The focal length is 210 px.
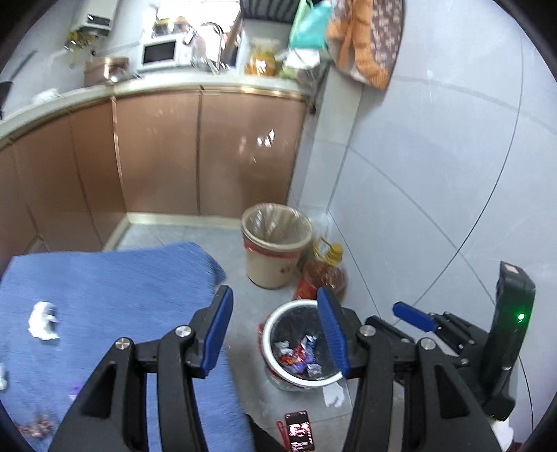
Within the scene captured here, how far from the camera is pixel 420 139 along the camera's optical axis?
1.262ft

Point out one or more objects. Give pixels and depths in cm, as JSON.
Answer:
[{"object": "blue cloth", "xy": [122, 278], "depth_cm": 29.5}, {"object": "white bin", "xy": [279, 313], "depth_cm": 52.8}]

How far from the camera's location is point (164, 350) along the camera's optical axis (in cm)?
6.1

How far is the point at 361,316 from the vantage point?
23.86 inches

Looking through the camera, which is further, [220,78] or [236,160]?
[236,160]

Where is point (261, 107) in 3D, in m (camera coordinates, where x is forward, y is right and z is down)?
(0.782, -0.060, -0.531)

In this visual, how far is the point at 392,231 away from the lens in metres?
0.503

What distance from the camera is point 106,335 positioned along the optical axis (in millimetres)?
213

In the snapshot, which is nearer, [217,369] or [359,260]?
[217,369]

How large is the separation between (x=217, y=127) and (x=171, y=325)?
0.816 m

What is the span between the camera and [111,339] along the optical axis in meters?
0.212

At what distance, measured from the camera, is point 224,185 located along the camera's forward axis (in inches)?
39.34

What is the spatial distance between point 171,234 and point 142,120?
2.035 feet

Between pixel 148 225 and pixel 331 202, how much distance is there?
1.000 metres

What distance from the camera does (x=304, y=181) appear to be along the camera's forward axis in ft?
2.751

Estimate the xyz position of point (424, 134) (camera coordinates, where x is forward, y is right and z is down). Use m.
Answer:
(0.368, 0.345, -0.232)

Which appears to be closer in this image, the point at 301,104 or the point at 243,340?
the point at 243,340

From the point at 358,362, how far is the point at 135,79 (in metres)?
1.124
